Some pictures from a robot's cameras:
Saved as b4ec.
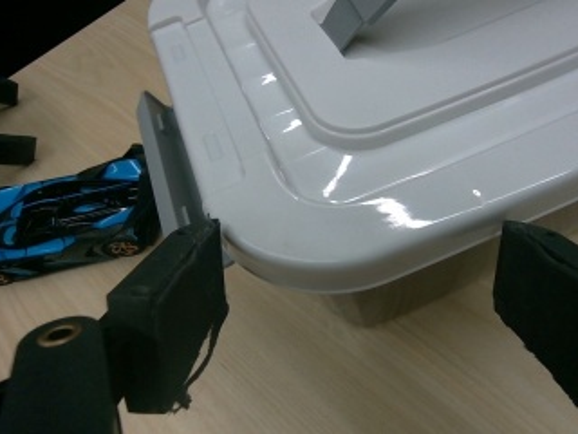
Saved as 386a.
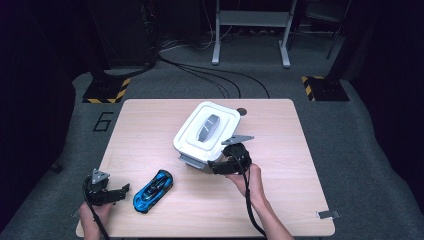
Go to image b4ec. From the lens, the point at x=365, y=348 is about 8.2 inches away.
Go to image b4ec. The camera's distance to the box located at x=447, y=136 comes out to 4.4 inches.
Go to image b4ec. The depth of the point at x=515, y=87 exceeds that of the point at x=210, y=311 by 1.0 inches.
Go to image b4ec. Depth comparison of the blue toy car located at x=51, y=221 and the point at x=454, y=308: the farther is the blue toy car located at x=51, y=221.
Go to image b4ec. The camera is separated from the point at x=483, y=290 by 8.2 inches.
